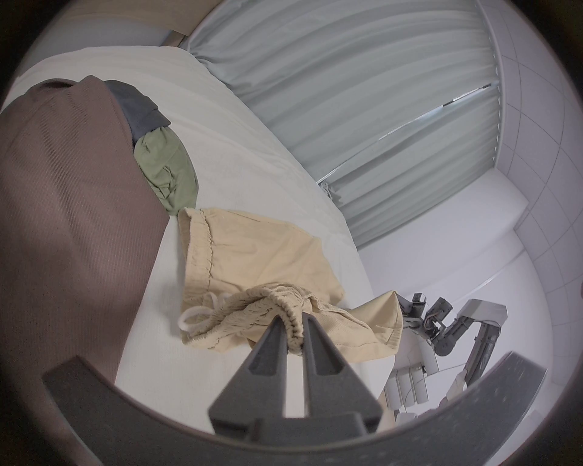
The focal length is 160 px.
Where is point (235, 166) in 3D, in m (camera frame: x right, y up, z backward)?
(-0.140, 0.168, -0.365)

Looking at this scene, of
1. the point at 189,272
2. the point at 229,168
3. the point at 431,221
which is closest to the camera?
the point at 189,272

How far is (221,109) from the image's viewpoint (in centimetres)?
45.6

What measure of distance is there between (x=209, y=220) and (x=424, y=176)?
2012mm

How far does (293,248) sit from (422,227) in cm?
227.1

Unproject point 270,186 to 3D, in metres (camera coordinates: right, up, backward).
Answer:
(-0.065, 0.147, -0.478)

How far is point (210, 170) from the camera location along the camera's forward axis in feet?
0.931

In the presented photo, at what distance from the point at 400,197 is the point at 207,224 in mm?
1955

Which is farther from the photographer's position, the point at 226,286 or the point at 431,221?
the point at 431,221

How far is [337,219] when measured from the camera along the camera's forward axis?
1.225 metres

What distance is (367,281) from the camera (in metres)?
1.100

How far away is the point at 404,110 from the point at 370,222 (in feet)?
4.148

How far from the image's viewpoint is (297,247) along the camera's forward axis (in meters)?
0.406

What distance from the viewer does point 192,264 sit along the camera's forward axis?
154 millimetres

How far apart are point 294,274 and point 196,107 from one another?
1.706ft

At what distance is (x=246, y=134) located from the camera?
0.533 meters

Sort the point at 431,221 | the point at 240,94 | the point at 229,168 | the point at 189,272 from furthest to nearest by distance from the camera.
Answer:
the point at 431,221 → the point at 240,94 → the point at 229,168 → the point at 189,272

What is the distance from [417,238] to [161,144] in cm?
250.9

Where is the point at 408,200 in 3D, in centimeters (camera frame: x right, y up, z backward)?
(140.0, 38.9, -159.2)

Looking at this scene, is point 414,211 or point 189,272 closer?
point 189,272

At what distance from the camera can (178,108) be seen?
0.260m

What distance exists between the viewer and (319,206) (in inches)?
36.57

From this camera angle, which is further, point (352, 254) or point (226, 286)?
point (352, 254)
